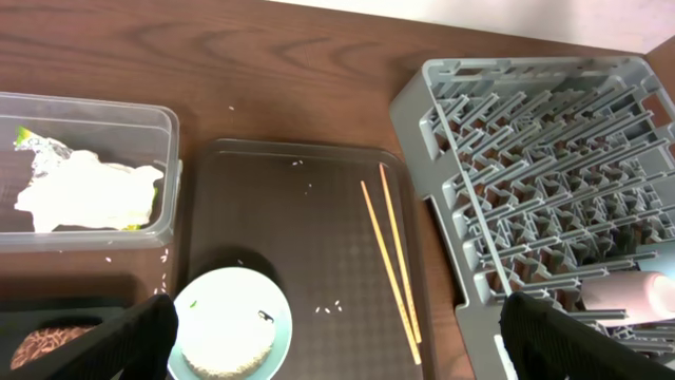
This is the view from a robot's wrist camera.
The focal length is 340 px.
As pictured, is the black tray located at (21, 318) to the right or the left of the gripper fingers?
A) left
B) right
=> A
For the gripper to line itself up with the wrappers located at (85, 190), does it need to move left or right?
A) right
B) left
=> B
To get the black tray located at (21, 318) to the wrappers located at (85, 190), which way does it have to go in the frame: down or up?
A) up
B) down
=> A
